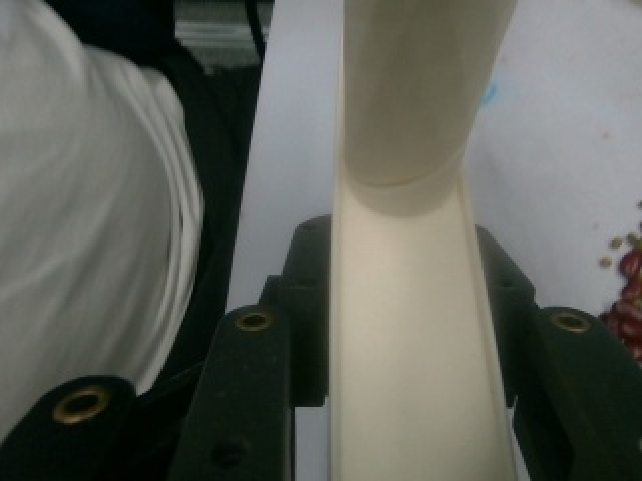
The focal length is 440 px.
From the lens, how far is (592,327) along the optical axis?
0.067 meters

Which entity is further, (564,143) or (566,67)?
(566,67)

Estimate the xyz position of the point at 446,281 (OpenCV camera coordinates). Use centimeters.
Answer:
(2.3, 0.8, 8.0)

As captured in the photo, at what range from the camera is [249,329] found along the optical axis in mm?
71

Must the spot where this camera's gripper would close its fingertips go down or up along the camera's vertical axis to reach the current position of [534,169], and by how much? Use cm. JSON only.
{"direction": "up", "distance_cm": 4.2}

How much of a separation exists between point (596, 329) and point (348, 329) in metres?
0.040

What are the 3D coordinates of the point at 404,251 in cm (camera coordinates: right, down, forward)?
(1.6, 0.2, 8.4)

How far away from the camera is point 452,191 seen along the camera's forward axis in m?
0.091

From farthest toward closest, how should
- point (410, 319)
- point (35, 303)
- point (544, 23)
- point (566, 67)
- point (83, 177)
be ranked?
point (544, 23) → point (566, 67) → point (83, 177) → point (35, 303) → point (410, 319)

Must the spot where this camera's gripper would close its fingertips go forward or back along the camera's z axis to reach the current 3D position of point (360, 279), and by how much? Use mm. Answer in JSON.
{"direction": "back", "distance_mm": 30}

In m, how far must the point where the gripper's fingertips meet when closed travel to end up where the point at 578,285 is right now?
0.113

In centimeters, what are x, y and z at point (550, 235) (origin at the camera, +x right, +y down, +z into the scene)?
(10.3, -0.2, 18.8)

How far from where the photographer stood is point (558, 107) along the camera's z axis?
22.8cm

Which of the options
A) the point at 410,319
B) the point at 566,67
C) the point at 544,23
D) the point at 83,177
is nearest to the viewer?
the point at 410,319

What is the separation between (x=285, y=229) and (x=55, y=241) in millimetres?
91

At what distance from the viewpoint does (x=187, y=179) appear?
0.844ft

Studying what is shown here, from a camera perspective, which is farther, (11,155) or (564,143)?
(564,143)

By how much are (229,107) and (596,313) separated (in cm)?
24.6

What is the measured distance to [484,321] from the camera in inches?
2.91

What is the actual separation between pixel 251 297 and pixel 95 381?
113 mm

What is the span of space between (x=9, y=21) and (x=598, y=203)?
283mm

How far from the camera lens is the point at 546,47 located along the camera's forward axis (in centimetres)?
25.3

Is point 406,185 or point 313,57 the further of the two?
point 313,57

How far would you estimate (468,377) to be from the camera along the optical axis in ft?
0.228

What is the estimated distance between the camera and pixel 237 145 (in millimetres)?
276

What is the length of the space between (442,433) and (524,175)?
0.173 meters

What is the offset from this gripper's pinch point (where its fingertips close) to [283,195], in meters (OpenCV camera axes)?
(-0.034, -0.027, 0.090)
